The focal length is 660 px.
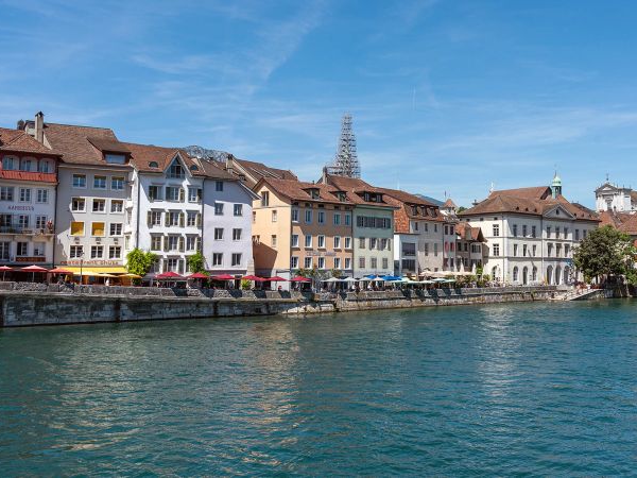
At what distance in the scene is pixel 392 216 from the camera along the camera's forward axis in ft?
254

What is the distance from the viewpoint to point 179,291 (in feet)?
175

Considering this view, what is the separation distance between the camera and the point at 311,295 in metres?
60.3

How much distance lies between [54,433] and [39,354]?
14875 mm

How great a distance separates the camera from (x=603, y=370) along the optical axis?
32.9 meters

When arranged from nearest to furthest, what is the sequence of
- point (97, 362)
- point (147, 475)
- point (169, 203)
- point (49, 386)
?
point (147, 475)
point (49, 386)
point (97, 362)
point (169, 203)

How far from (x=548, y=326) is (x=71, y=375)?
3689 centimetres

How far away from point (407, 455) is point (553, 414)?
7.42 meters

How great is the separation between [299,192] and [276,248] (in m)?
6.37

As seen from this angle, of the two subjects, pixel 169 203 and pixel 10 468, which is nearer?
pixel 10 468

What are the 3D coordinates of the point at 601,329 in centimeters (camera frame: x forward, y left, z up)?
(5009, -2185, -702)

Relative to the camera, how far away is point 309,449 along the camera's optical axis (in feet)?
67.2

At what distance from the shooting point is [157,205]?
59189 mm

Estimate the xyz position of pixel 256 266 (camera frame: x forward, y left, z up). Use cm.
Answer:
(7029, 652, -286)

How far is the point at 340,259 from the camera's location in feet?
234

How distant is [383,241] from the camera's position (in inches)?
2996

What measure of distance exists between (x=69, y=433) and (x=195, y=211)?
4048 cm

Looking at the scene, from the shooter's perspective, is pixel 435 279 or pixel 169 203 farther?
pixel 435 279

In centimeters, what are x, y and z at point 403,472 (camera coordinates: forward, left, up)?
(1851, -241, -655)

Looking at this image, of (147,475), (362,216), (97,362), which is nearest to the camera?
(147,475)

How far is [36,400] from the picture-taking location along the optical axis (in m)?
25.6

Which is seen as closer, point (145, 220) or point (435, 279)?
point (145, 220)

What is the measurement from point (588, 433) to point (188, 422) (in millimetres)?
13659
